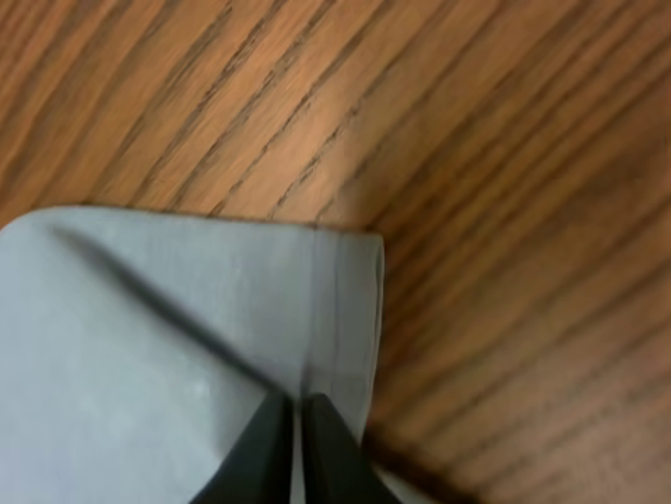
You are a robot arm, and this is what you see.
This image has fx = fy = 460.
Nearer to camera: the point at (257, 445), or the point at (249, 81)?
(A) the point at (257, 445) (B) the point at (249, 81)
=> A
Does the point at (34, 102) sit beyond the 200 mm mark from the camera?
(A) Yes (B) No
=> B
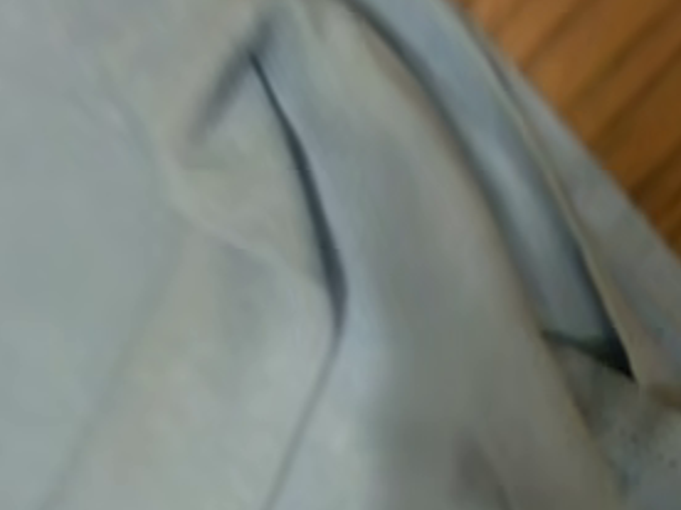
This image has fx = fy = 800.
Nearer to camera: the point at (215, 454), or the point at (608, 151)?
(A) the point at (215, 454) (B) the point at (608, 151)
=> B
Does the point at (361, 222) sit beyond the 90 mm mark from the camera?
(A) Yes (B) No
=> A
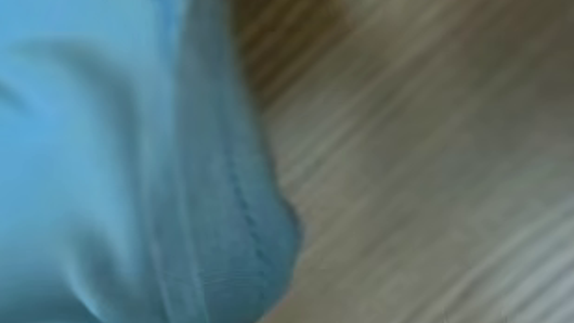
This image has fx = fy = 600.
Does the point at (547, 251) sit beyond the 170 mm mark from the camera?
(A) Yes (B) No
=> A
